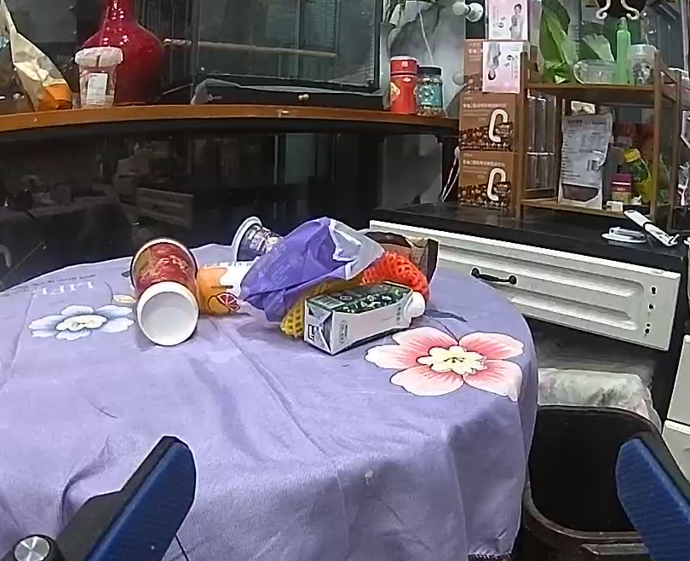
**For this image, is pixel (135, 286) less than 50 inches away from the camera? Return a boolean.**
true

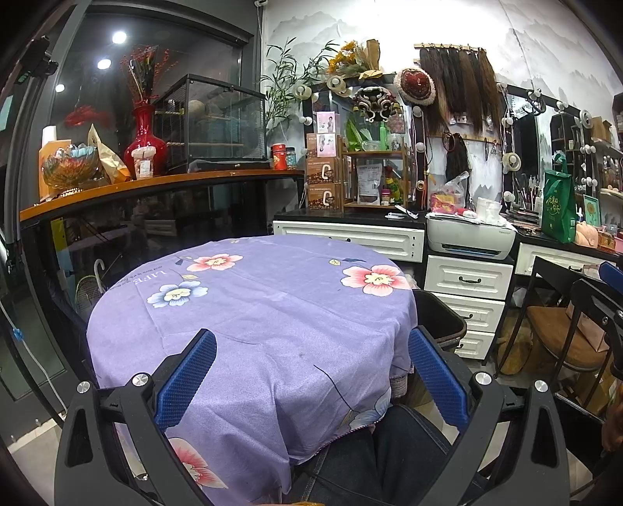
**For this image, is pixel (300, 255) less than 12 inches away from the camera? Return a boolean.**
false

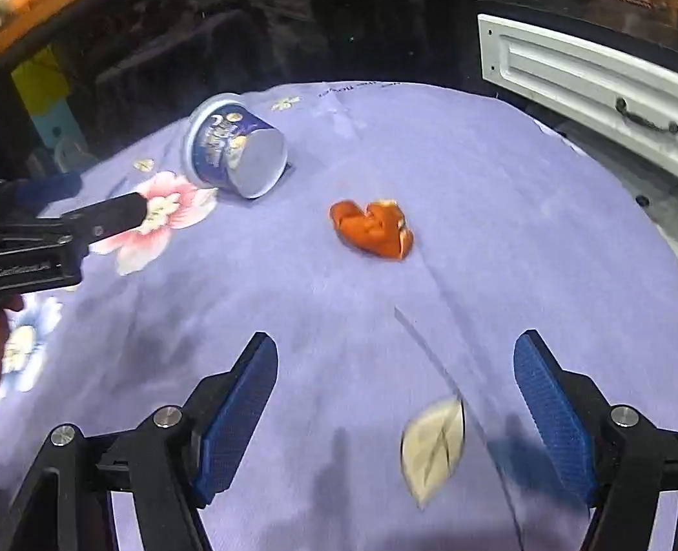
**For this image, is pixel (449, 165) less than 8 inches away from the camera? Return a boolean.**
false

